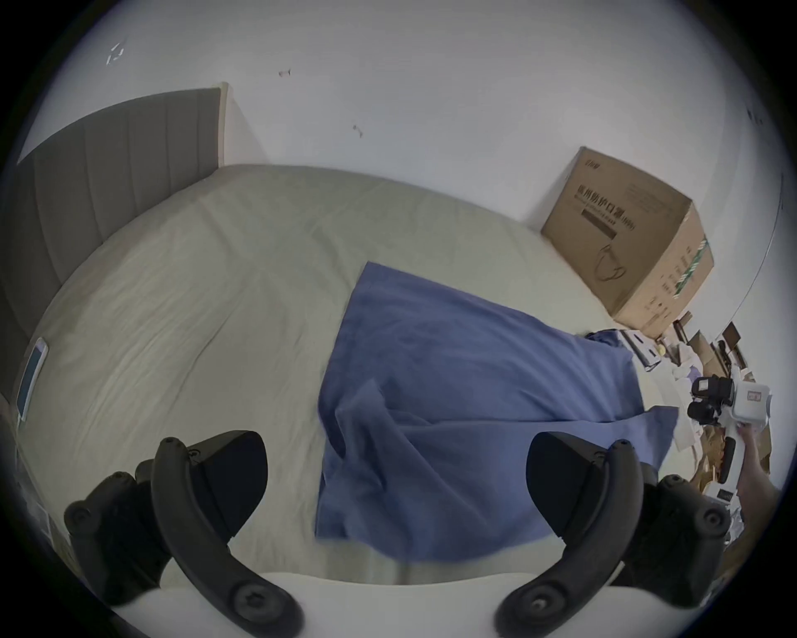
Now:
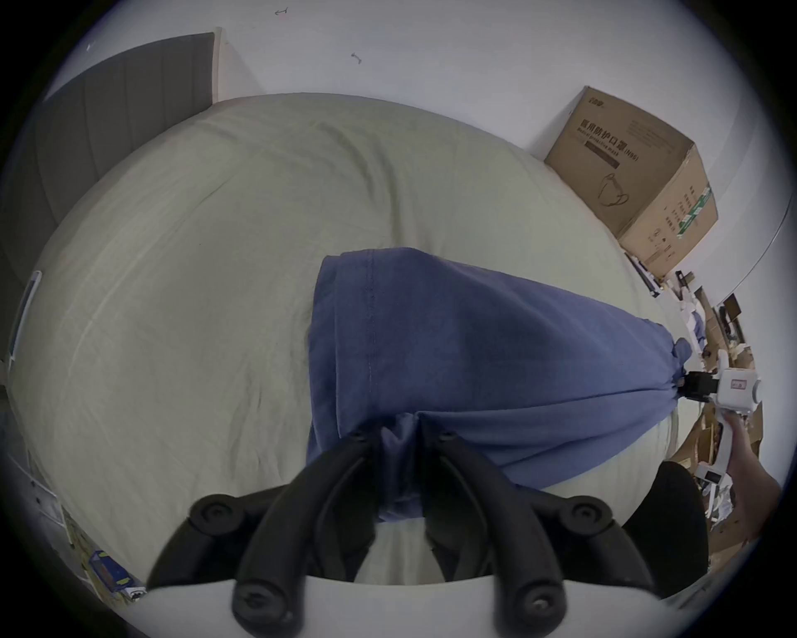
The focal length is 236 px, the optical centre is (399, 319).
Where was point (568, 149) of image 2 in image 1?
[564, 217]
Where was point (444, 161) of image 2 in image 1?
[440, 282]
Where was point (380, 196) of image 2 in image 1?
[372, 361]
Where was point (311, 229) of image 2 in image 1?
[308, 415]
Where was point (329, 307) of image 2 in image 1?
[331, 506]
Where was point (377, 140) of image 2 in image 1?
[372, 258]
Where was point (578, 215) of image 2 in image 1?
[573, 306]
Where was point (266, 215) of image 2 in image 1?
[264, 391]
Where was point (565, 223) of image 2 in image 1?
[559, 330]
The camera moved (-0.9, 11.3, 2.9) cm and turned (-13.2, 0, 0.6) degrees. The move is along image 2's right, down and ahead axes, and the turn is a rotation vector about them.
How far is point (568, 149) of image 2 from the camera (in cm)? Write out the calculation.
In image 1: (564, 217)
Lens distortion: too large to triangulate
Depth by eye ≈ 66.8 cm
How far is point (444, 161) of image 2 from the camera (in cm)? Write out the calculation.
In image 1: (440, 282)
Lens distortion: too large to triangulate
Depth by eye ≈ 33.0 cm
